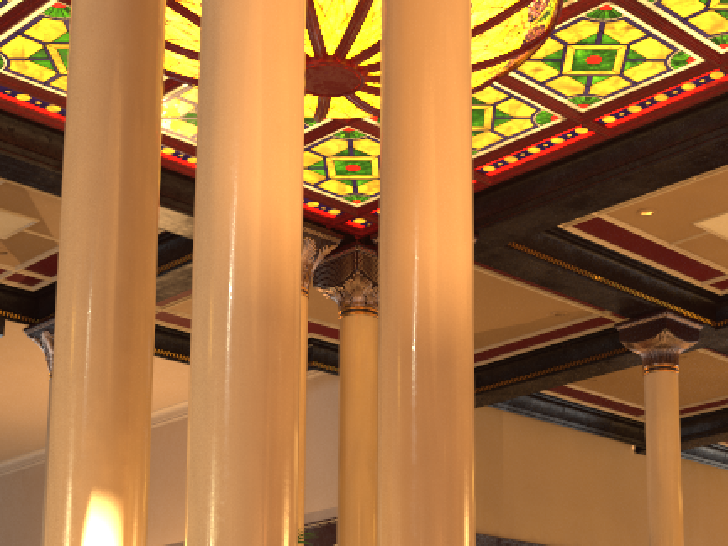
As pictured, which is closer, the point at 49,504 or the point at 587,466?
the point at 49,504

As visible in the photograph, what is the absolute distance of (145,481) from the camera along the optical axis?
17.2ft

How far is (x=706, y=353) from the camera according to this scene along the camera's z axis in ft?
55.5

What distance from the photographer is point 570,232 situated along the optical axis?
44.4 ft

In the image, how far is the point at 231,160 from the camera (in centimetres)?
487

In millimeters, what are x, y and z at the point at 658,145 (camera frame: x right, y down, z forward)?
(2257, -976, 11434)

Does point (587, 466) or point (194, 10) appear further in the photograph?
point (587, 466)

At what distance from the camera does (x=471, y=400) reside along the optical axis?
17.3 ft

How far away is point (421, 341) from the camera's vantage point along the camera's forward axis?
5.24 m

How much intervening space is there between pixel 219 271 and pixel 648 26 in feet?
20.0

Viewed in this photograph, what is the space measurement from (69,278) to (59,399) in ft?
1.46

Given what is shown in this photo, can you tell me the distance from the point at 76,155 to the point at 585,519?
1476 cm

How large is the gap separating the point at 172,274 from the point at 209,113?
29.4 ft

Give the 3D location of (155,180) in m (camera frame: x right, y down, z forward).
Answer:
(-0.77, -0.33, 5.64)

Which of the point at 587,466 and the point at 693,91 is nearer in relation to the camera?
the point at 693,91

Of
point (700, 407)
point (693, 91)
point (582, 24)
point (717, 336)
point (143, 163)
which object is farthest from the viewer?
point (700, 407)

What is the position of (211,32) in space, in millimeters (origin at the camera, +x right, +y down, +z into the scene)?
(-504, -771, 5077)

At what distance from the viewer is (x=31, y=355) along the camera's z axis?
692 inches

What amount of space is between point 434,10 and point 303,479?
6.97m

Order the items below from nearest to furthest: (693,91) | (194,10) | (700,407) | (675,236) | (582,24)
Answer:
(194,10) < (582,24) < (693,91) < (675,236) < (700,407)

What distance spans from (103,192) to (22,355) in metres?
12.5

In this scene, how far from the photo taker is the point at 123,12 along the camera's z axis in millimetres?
5744

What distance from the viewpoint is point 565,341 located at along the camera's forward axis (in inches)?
651
